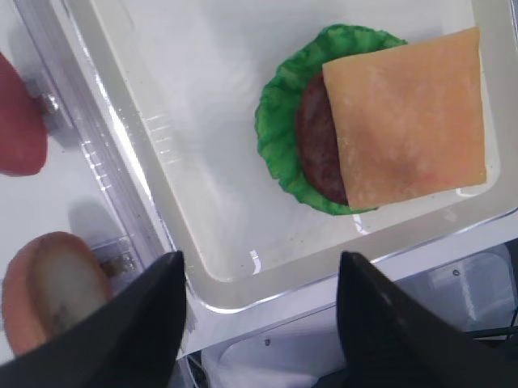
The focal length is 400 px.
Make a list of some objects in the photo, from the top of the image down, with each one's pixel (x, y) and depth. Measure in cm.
1. white plastic tray: [184, 79], 25.5 cm
2. orange square cheese slice: [408, 120], 21.9 cm
3. red toy food: [23, 131], 20.6 cm
4. brown toy meat patty: [317, 149], 23.0 cm

